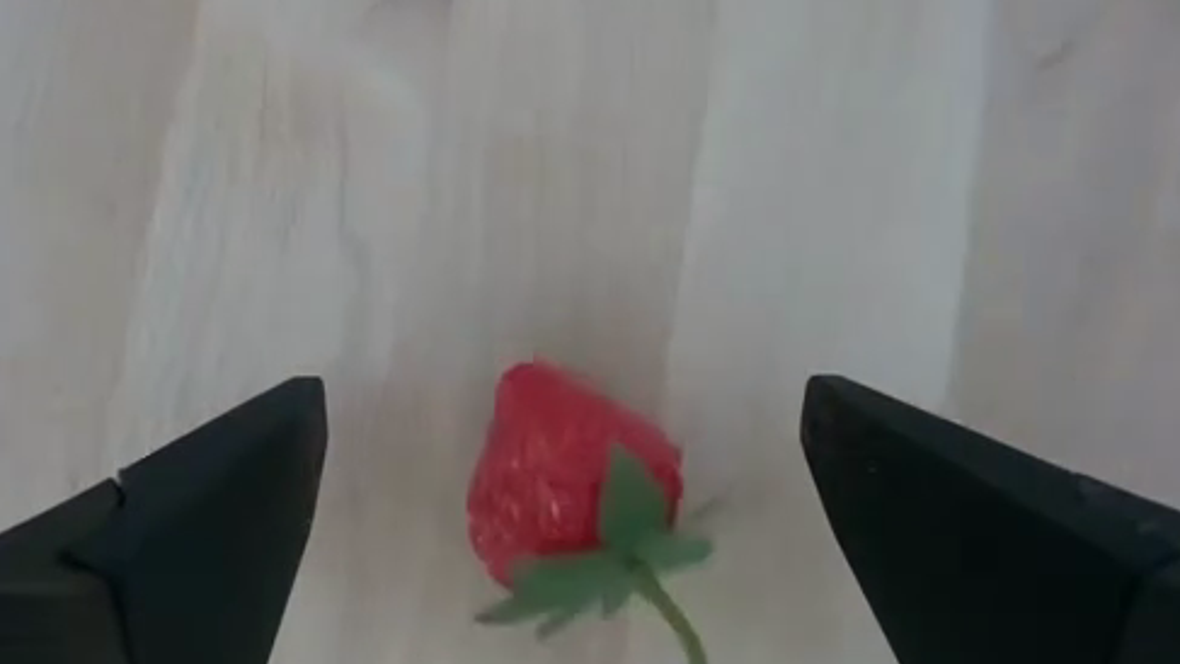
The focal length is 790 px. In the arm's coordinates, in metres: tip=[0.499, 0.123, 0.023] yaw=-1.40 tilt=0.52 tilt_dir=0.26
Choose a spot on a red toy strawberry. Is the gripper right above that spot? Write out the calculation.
Red toy strawberry: pixel (577, 478)
Where the gripper would land: (570, 417)
Offset right in the picture ≈ 0.000 m
Offset up in the picture ≈ -0.009 m
Picture right, in the arm's axes = (cos(yaw), sin(yaw)) = (cos(-1.40), sin(-1.40)) = (0.170, -0.985)
Picture up, in the arm's axes = (-sin(yaw), cos(yaw)) = (0.985, 0.170)
Move = offset right × picture right + offset up × picture up = 0.000 × (0.170, -0.985) + (-0.009) × (0.985, 0.170) = (-0.009, -0.002) m
Target = tip + move = (0.499, 0.123) + (-0.009, -0.002) = (0.490, 0.121) m
Length of the move = √((-0.009)² + (-0.002)²) = 0.009 m
Lined up (within 0.02 m)? 0.009 < 0.02, so yes
